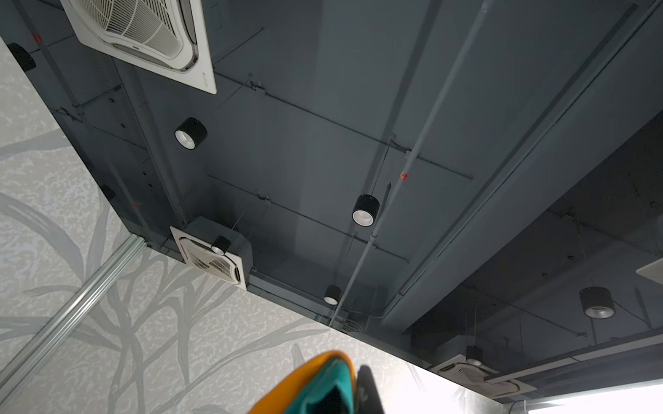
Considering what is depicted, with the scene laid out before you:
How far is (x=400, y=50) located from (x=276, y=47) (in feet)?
3.35

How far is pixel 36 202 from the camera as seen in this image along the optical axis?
51.1 cm

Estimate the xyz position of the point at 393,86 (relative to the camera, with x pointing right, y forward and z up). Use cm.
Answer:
(50.6, 231.2, 90.0)

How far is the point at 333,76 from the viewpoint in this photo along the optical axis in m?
2.43

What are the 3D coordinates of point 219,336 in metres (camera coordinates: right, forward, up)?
(-0.264, 0.670, -0.286)

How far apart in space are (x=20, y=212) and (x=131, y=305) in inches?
11.13

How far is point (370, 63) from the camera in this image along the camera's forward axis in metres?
2.26

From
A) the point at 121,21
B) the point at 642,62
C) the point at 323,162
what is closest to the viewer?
the point at 642,62

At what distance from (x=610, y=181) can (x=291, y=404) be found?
3106mm

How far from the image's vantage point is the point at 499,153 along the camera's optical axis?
220.1cm

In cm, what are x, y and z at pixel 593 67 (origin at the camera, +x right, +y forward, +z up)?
(136.9, 145.5, 68.1)

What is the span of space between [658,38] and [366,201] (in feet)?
5.17

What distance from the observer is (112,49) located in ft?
6.18

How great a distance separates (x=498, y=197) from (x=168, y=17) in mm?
2287

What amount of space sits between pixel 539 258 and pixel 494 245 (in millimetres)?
1026

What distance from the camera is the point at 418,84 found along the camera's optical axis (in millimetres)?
2234

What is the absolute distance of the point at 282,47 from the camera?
2.42 m

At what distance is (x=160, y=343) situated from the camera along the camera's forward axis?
2.113 ft

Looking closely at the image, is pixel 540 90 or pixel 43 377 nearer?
pixel 43 377

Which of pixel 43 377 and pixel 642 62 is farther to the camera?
pixel 642 62

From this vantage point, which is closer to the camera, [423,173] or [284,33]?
[284,33]

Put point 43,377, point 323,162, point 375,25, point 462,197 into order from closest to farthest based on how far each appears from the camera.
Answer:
point 43,377
point 375,25
point 462,197
point 323,162

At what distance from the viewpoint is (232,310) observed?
708mm
